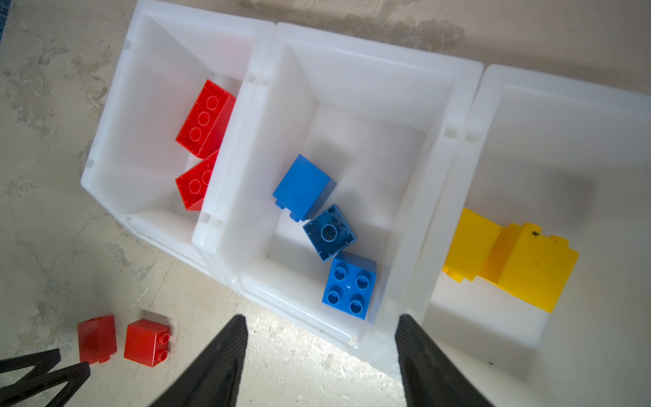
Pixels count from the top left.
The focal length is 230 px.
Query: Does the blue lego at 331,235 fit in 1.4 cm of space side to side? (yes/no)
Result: No.
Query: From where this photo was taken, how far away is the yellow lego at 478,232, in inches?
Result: Somewhere near 6 in.
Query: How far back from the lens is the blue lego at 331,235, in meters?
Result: The depth is 0.19 m.
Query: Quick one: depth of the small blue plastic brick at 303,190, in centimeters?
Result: That's 18 cm.
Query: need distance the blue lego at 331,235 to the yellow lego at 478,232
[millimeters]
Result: Around 102 mm, point to point.
